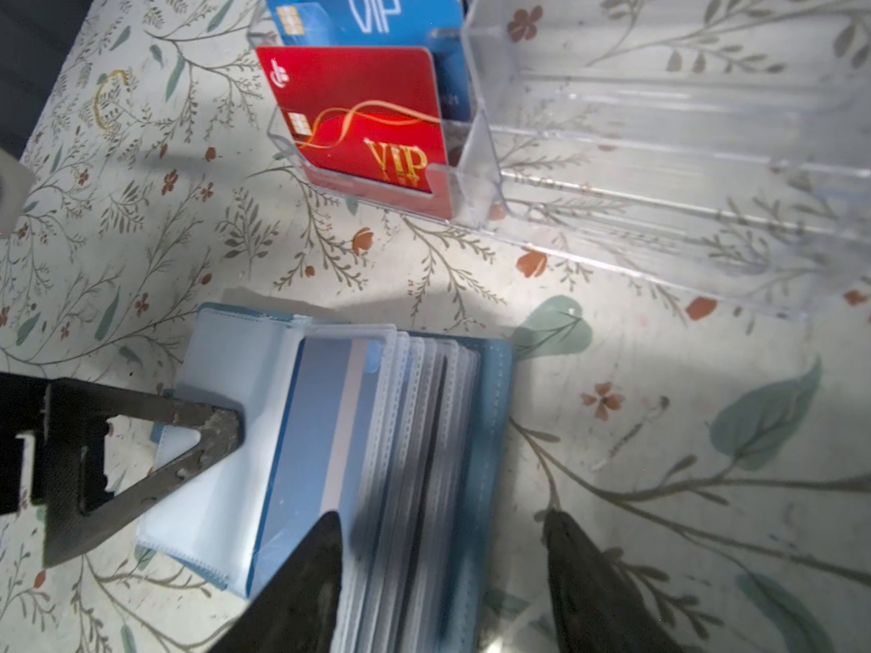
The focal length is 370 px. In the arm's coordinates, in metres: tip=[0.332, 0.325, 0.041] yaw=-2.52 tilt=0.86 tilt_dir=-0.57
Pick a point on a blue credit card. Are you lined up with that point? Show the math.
Blue credit card: at (315, 446)
Going straight down, the gripper lands at: (463, 522)
Offset right in the image: about -0.048 m
Offset up in the image: about 0.021 m
Image right, in the arm's axes = (cos(yaw), sin(yaw)) = (cos(-2.52), sin(-2.52)) = (-0.813, -0.582)
Image up, in the arm's axes = (-sin(yaw), cos(yaw)) = (0.582, -0.813)
Move = offset right * image right + offset up * image up = -0.048 * (-0.813, -0.582) + 0.021 * (0.582, -0.813) = (0.051, 0.011) m
New position = tip + move = (0.332, 0.325) + (0.051, 0.011) = (0.383, 0.336) m
Length of the move = sqrt(0.051^2 + 0.011^2) = 0.052 m
Lined up (within 0.02 m)? 0.052 >= 0.02, so no
